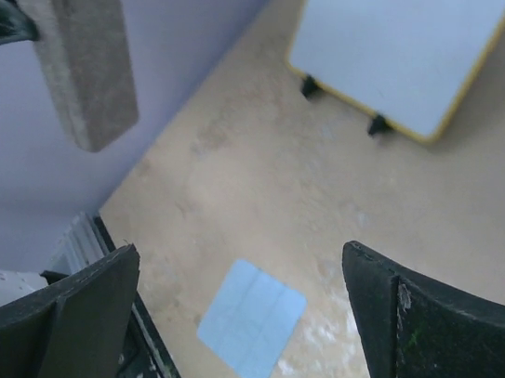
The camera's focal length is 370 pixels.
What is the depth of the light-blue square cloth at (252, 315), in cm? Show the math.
Real size ≈ 13.5 cm
Opposite edges: (227, 363), (273, 279)
Size in the image = √((273 − 227)² + (363 − 279)²) = 96 px
Distance from the camera = focal length × real size / size in the image = 370 × 13.5 / 96 = 52.0 cm
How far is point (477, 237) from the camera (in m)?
0.397
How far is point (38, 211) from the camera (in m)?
0.779
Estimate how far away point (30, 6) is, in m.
0.237
